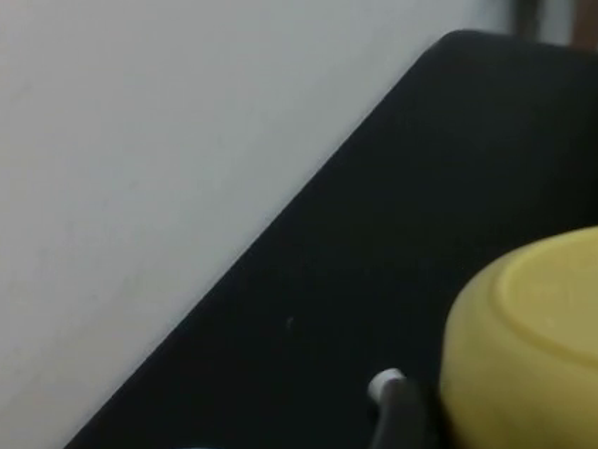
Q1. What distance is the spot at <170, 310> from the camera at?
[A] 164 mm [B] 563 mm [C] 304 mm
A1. B

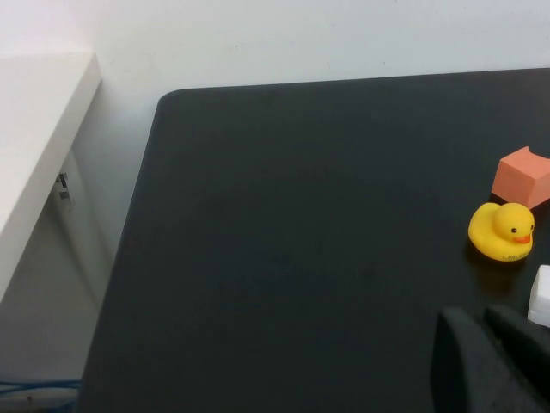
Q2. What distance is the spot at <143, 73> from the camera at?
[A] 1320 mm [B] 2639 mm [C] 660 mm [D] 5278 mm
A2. C

